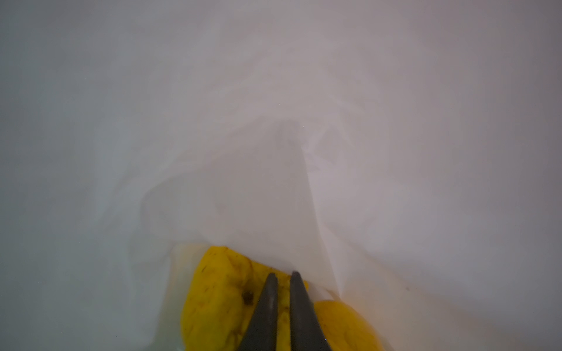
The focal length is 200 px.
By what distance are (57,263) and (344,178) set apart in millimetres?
211

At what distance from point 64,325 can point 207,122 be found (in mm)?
153

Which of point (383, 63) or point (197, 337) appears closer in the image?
point (197, 337)

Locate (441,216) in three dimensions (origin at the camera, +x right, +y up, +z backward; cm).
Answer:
(13.7, -3.6, -17.0)

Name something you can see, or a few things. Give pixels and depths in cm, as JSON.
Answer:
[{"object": "yellow fruit", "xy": [219, 292], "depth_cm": 8.7}]

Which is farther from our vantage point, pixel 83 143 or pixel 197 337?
pixel 83 143

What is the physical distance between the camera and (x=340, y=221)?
0.154 meters

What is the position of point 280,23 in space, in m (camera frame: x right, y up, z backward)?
(-0.002, 0.143, -0.203)

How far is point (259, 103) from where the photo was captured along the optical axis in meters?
0.180

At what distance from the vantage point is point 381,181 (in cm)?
17.2

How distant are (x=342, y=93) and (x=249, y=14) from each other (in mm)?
124

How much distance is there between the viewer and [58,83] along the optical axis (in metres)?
0.180

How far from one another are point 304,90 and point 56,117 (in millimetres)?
219

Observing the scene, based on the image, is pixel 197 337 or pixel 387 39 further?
pixel 387 39

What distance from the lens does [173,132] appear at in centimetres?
17.8

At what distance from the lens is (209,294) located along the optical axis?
87 mm

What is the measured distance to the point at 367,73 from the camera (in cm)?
19.9

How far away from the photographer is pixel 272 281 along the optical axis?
87mm
